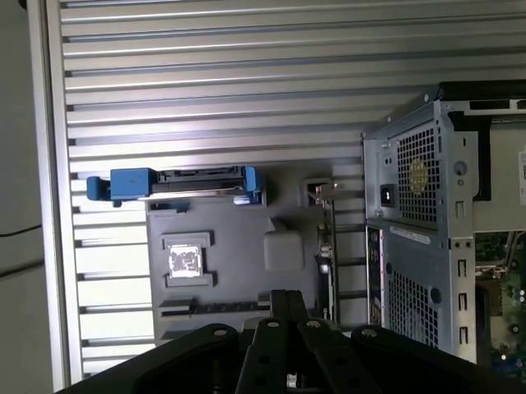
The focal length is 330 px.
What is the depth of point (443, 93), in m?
0.208
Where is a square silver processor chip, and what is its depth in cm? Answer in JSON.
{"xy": [185, 258], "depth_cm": 36.1}
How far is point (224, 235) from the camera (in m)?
0.372
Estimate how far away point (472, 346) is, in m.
0.209
